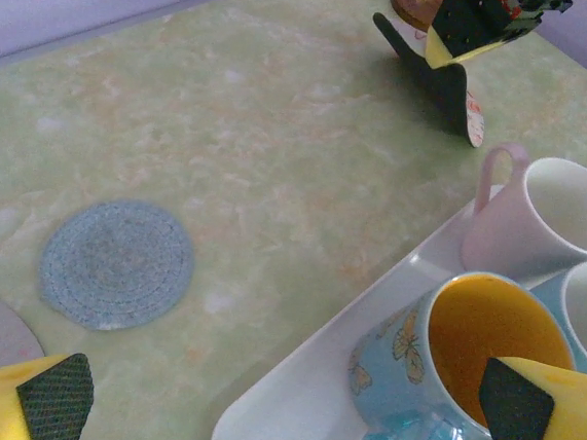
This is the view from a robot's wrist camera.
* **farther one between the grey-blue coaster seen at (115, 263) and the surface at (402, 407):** the grey-blue coaster seen at (115, 263)
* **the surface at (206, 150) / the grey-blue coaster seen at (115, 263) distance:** 133mm
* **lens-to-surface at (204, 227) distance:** 332mm
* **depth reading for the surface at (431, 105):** 475mm
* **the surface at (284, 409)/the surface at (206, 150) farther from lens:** the surface at (206, 150)
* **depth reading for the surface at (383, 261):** 354mm
